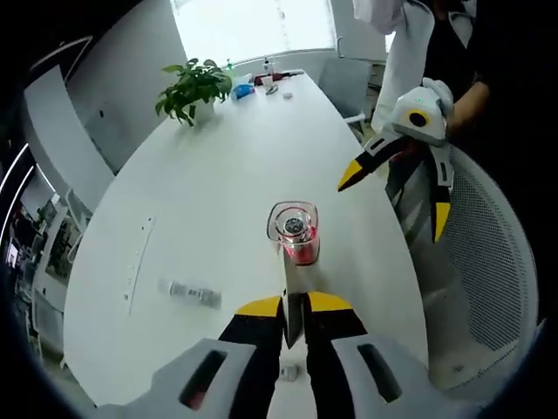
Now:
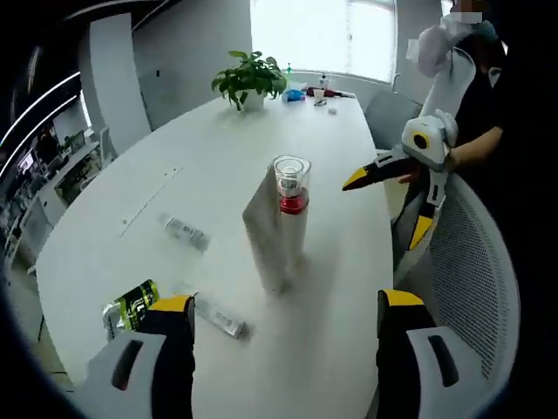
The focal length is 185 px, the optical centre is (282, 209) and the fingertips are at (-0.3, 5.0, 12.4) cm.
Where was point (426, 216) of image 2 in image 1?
[444, 202]
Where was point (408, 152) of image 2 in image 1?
[401, 131]
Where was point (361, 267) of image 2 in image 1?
[382, 268]
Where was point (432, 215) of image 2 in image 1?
[448, 198]
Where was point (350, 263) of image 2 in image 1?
[369, 267]
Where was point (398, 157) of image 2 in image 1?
[391, 139]
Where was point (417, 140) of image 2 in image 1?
[413, 118]
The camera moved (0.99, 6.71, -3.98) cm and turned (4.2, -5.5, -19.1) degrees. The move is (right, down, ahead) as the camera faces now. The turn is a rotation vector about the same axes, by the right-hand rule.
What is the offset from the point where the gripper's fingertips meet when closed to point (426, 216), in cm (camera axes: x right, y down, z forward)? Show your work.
In image 1: (444, 202)
Lens distortion: too large to triangulate
Estimated depth ≈ 18.6 cm
Right of the camera ≈ 18.8 cm
Down from the camera ≈ 1.0 cm
Offset = (right, down, depth) - fingertips = (18.8, 1.0, 18.6) - (-0.3, 5.0, 12.4) = (19.1, -4.0, 6.2) cm
Is that point where the fingertips would close? no
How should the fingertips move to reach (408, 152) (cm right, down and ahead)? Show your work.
In image 1: (401, 131)
Lens distortion: too large to triangulate
Estimated depth ≈ 23.1 cm
Right of the camera ≈ 19.8 cm
Down from the camera ≈ -9.0 cm
Offset = (right, down, depth) - fingertips = (19.8, -9.0, 23.1) - (-0.3, 5.0, 12.4) = (20.1, -14.0, 10.7) cm
Is that point where the fingertips would close? no
